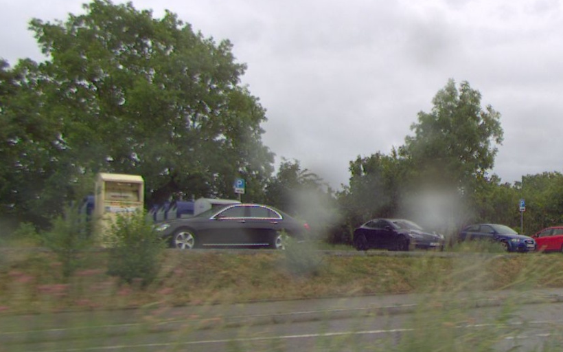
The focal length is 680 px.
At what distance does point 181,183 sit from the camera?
33.0 meters

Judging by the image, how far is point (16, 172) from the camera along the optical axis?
29.8m

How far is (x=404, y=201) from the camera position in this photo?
3361 cm

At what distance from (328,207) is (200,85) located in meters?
10.2

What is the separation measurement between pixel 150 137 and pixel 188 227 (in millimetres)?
9316

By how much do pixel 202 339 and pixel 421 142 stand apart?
85.1 ft

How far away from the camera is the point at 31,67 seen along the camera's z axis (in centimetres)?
3191

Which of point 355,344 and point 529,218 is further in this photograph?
point 529,218

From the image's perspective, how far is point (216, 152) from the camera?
2886cm

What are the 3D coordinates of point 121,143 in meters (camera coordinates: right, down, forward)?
(-6.08, -1.16, 28.34)

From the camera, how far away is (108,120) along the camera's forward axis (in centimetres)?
2858

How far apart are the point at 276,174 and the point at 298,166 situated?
6.99 ft

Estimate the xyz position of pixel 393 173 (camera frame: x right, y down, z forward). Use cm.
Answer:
(572, -16, 3439)

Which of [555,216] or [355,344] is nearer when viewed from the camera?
[355,344]

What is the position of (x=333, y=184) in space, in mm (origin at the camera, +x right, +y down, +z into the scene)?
(2945, 459, 38066)

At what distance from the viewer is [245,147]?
30856 mm

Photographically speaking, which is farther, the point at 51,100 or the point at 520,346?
the point at 51,100

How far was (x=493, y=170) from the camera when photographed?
68.2 metres

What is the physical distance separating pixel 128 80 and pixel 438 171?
13.3 metres

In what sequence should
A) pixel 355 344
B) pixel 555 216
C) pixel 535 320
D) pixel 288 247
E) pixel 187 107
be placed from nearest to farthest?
pixel 355 344, pixel 535 320, pixel 288 247, pixel 187 107, pixel 555 216

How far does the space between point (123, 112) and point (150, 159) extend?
212cm

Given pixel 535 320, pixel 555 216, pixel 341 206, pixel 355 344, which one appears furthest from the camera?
pixel 555 216

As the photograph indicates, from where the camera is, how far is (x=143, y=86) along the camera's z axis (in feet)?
90.7
